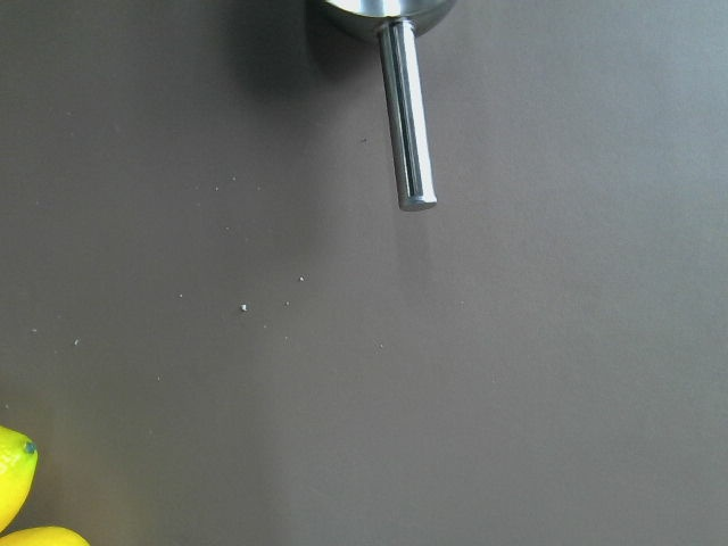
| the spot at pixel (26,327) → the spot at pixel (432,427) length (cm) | 24.1 |
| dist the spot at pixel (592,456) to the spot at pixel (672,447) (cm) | 4.9 |
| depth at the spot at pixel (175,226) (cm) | 30.3 |
